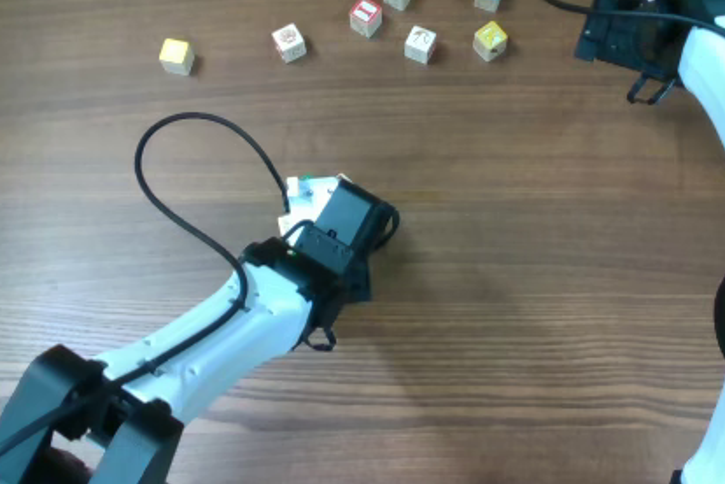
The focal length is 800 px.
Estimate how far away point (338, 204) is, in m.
0.683
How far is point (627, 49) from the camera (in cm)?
79.0
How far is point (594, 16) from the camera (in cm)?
80.9
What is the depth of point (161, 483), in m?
0.457
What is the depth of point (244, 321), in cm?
54.9
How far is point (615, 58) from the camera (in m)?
0.793
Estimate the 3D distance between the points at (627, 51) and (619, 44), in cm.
1.1
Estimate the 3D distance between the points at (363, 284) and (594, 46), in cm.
34.0
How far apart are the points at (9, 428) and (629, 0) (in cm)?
65.5
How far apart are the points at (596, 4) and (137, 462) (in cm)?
62.4
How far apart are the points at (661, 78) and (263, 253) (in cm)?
44.0
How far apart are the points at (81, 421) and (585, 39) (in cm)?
60.3
